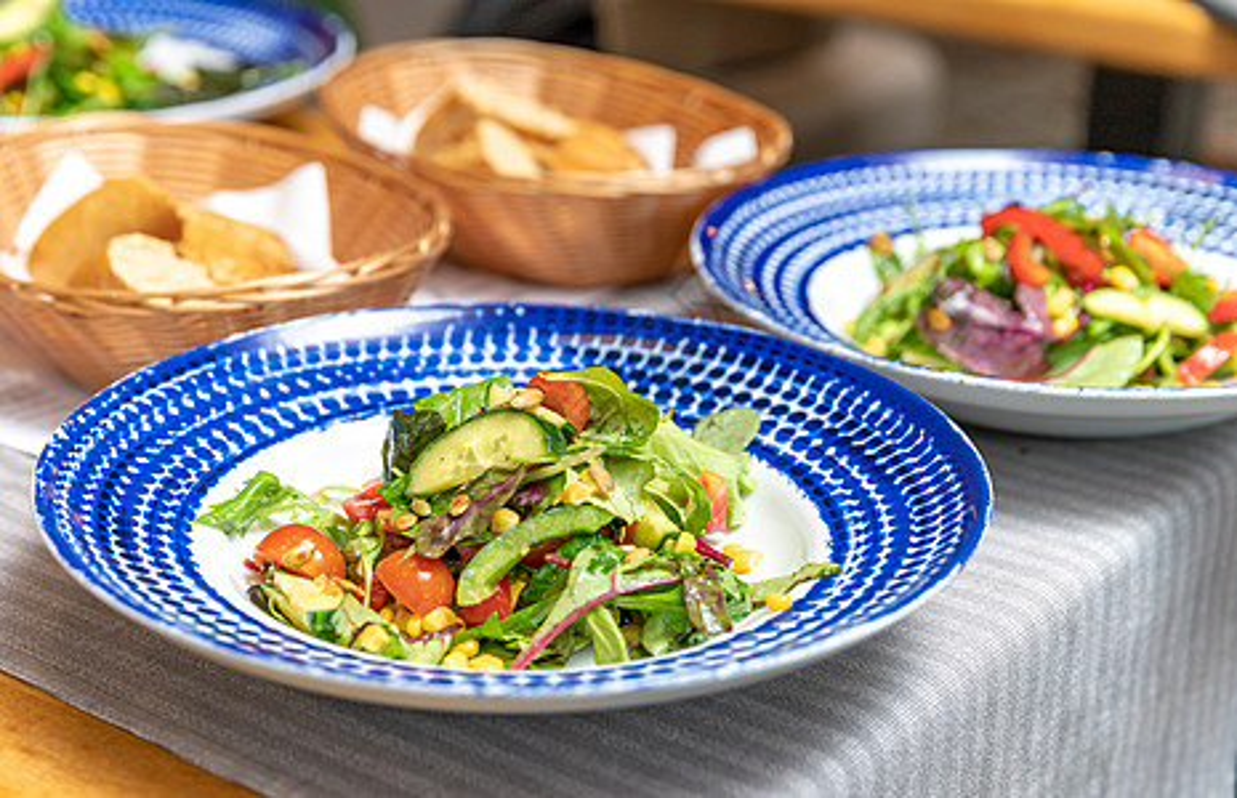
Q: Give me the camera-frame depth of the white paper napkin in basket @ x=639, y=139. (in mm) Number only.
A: 1110
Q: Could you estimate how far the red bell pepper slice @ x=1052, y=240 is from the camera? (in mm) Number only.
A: 878
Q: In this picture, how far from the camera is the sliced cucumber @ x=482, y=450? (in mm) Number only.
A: 699
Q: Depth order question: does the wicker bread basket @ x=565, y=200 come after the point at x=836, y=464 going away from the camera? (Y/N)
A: Y
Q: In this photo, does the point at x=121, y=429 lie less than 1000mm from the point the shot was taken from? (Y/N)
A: Y
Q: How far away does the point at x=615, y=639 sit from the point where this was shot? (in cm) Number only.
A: 66.1
